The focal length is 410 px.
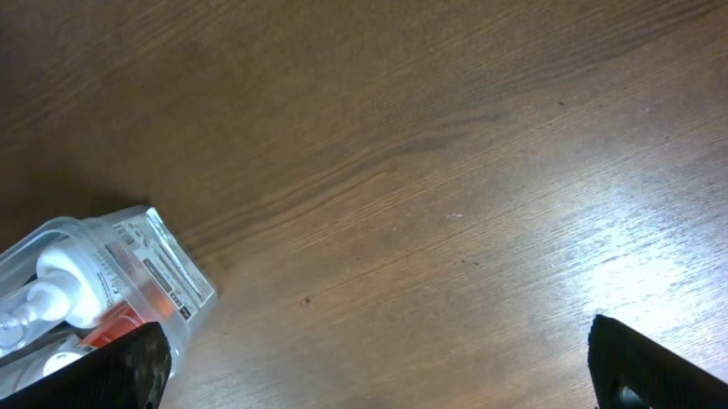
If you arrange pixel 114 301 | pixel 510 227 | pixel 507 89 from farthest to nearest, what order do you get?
pixel 510 227, pixel 507 89, pixel 114 301

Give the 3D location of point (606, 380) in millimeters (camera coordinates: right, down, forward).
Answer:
(48, 35, 80)

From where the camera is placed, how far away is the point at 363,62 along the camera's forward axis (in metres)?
0.318

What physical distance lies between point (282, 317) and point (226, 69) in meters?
0.223

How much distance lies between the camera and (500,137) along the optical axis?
326 mm

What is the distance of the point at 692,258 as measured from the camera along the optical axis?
1.116 feet

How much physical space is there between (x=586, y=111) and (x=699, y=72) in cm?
8.7

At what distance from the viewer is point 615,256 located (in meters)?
0.343

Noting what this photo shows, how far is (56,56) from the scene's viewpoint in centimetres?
33.1

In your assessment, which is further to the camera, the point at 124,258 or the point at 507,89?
the point at 507,89

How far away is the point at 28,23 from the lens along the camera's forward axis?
32.6cm

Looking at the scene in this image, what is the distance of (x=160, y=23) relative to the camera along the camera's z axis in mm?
320

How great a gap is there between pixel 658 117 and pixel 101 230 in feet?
1.389

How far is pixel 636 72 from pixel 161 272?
40.1cm

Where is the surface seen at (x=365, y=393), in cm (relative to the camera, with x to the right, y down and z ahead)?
(0.2, 18.1, 38.9)

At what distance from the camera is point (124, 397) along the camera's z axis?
0.241 feet

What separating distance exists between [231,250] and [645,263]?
0.359 m

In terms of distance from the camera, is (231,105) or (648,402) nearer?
(648,402)

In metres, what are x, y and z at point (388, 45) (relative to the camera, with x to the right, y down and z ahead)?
(0.019, -0.125, 0.314)

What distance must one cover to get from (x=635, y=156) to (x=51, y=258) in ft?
1.410

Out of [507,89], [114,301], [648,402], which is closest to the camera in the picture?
[648,402]

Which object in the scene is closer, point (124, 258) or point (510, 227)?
point (124, 258)

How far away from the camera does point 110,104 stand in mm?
337
